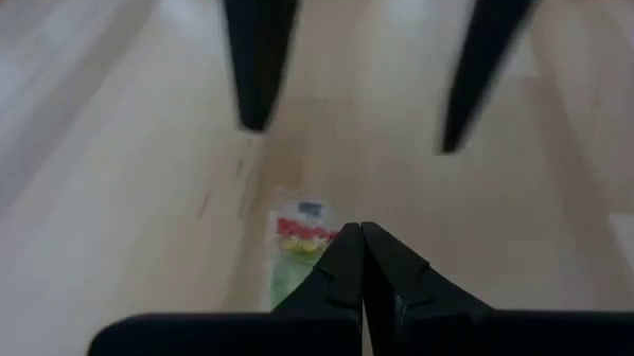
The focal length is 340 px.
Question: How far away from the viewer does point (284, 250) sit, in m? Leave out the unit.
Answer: 0.132

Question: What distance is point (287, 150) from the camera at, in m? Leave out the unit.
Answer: 0.161

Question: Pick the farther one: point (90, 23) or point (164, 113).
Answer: point (90, 23)

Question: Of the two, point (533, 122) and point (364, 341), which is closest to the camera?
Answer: point (364, 341)

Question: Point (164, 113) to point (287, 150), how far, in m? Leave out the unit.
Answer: 0.075

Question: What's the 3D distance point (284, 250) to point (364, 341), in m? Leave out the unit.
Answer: 0.043

